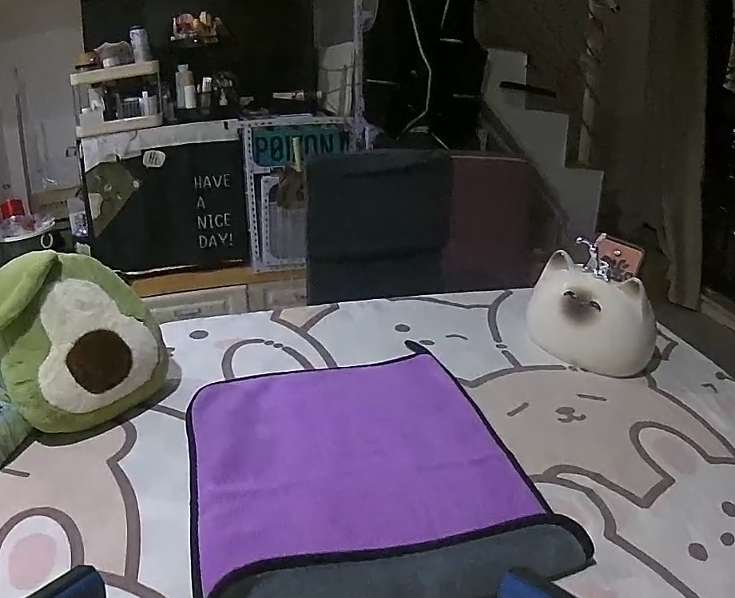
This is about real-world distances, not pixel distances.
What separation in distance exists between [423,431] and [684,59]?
302.7cm

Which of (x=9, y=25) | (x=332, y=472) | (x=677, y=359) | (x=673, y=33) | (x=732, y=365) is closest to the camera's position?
(x=332, y=472)

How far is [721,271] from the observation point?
284.6cm

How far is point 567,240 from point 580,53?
876 millimetres

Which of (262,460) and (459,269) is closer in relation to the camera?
(262,460)

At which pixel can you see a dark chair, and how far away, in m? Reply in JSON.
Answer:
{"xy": [380, 225], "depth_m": 1.464}

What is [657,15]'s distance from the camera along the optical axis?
2689 millimetres

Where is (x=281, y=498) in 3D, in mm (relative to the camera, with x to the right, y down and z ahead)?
(-69, 161, 463)

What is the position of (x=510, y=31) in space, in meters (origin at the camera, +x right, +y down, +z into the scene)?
(0.599, -1.122, 2.246)

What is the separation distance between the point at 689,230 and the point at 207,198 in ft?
7.873

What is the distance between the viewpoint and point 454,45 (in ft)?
6.937

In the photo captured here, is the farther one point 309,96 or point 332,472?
point 309,96

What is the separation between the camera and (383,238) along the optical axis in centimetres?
148.3

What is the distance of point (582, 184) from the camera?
258.6cm

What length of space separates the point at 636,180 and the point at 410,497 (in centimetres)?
313.8

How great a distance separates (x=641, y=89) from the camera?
9.437ft

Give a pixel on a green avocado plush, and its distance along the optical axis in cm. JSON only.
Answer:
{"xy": [73, 353], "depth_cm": 51.9}

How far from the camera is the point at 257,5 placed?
2.286 meters

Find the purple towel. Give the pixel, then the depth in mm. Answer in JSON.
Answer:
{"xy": [344, 457], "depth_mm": 519}

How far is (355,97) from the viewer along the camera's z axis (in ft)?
7.157
